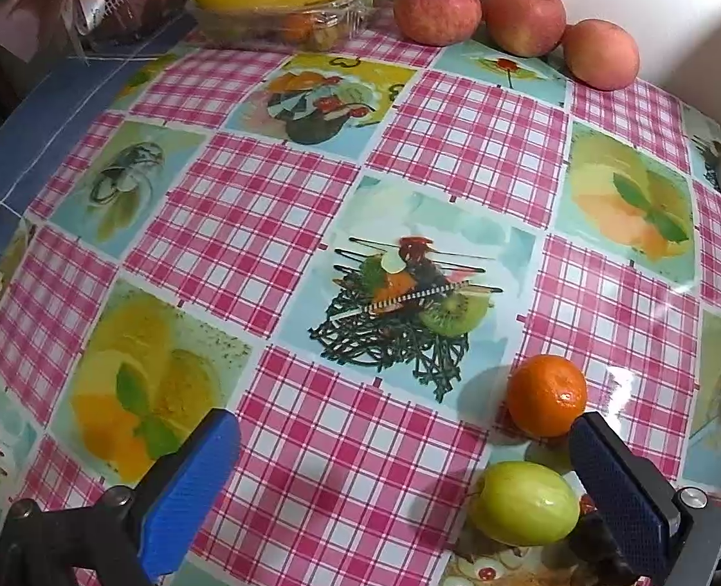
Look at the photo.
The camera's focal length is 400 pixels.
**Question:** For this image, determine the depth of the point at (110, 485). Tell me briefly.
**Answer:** About 17.6 cm from the camera.

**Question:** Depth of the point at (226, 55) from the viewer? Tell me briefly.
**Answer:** Close to 32.3 cm.

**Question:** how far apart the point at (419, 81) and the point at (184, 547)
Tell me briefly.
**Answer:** roughly 32.1 cm

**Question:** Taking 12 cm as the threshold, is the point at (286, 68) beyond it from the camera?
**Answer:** Yes.

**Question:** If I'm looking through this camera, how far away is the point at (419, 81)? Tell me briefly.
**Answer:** It's about 28.1 cm away.

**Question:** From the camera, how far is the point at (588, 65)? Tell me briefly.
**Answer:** I'd estimate 26.0 cm.

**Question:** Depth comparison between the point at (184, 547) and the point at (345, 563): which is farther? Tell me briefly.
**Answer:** The point at (345, 563) is the more distant one.

